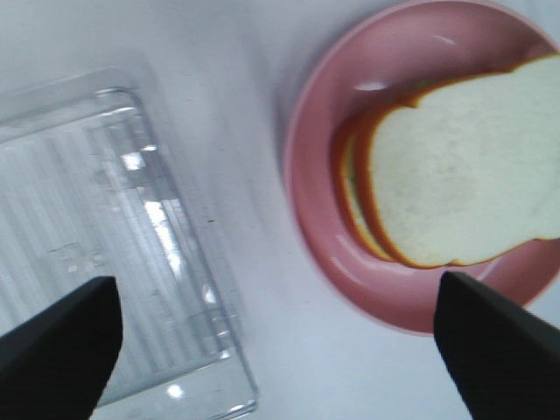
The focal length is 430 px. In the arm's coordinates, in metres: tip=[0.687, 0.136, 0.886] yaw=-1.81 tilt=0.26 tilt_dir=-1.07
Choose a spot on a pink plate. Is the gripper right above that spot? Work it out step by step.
Pink plate: pixel (314, 192)
Where the gripper would land: (226, 195)
Gap right in the image ≈ 0.054 m
Gap up in the image ≈ 0.003 m
Image right, in the arm's axes = (cos(yaw), sin(yaw)) = (cos(-1.81), sin(-1.81)) = (-0.237, -0.972)
Image up, in the arm's axes = (-sin(yaw), cos(yaw)) = (0.972, -0.237)
Move = gap right × image right + gap up × image up = 0.054 × (-0.237, -0.972) + 0.003 × (0.972, -0.237) = (-0.010, -0.053) m
Target = tip + move = (0.687, 0.136) + (-0.010, -0.053) = (0.677, 0.083) m
Distance to move = √((-0.010)² + (-0.053)²) = 0.054 m
Lined up (within 0.02 m)? 0.054 ≥ 0.02, so no
